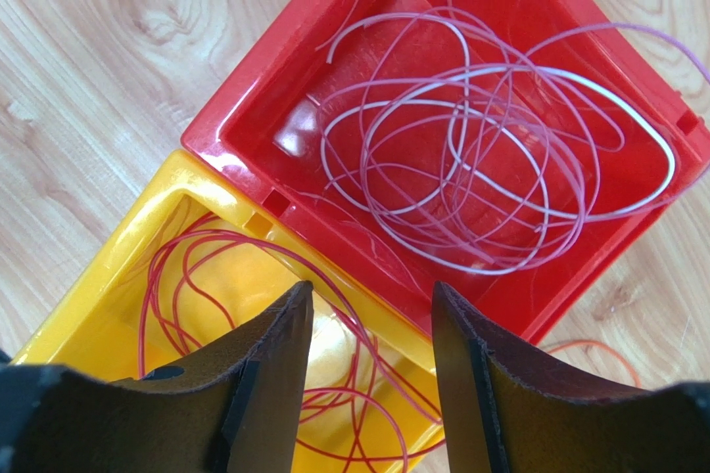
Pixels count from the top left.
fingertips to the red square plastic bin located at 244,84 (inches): 3.1
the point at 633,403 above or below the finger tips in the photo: below
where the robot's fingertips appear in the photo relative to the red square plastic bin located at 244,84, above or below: below
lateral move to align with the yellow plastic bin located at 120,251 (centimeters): left: 8.2
